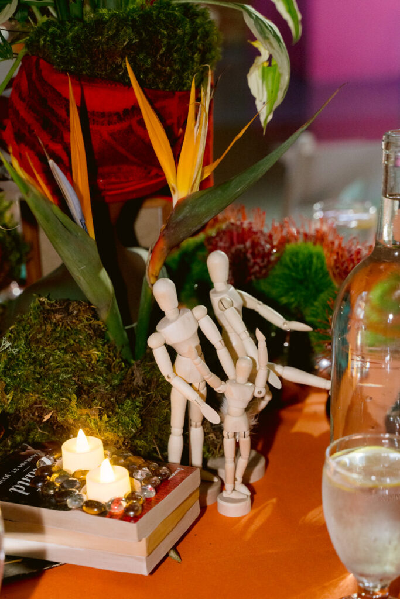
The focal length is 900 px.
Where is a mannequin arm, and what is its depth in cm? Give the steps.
Pixel: (176, 379)
Opposite edges: (149, 337), (215, 423)
Apparent size = sqrt((215 - 149)**2 + (423 - 337)**2) = 108 px
Real size ~ 9.9 cm
Distance from the camera = focal length * real size / apparent size = 900 * 9.9 / 108 = 82.5 cm
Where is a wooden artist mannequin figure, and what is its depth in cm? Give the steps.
Pixel: (184, 368)
Opposite edges: (168, 278), (202, 476)
Apparent size = sqrt((202 - 168)**2 + (476 - 278)**2) = 201 px
Real size ~ 18.3 cm
Distance from the camera = focal length * real size / apparent size = 900 * 18.3 / 201 = 81.9 cm
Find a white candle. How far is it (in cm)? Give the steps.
Pixel: (82, 453)
Opposite edges: (62, 460), (102, 446)
Apparent size = sqrt((102 - 62)**2 + (460 - 446)**2) = 42 px
Real size ~ 3.8 cm
Distance from the camera = focal length * real size / apparent size = 900 * 3.8 / 42 = 81.4 cm
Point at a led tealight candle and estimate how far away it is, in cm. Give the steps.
Pixel: (107, 482)
Opposite edges: (86, 488), (128, 476)
Apparent size = sqrt((128 - 86)**2 + (488 - 476)**2) = 44 px
Real size ~ 3.7 cm
Distance from the camera = focal length * real size / apparent size = 900 * 3.7 / 44 = 75.7 cm
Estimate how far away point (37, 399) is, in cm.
87.0
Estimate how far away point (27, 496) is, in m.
0.77
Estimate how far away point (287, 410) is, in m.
1.07
